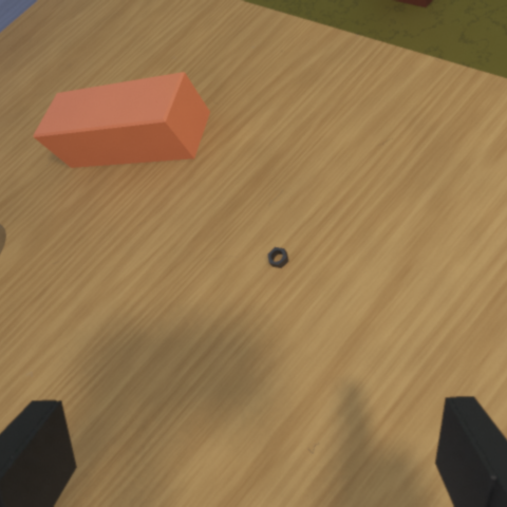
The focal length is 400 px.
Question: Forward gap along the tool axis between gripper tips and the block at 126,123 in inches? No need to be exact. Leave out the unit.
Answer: 7

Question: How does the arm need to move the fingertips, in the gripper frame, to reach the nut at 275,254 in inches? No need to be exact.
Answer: 0 to the right, 0 up, 5 forward

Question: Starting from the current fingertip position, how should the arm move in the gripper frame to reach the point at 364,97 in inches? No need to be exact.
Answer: 2 to the right, 3 up, 7 forward

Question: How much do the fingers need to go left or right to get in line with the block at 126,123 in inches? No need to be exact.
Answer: 4 to the left

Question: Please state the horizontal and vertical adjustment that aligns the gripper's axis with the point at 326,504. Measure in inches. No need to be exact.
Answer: 1 to the right, 3 down

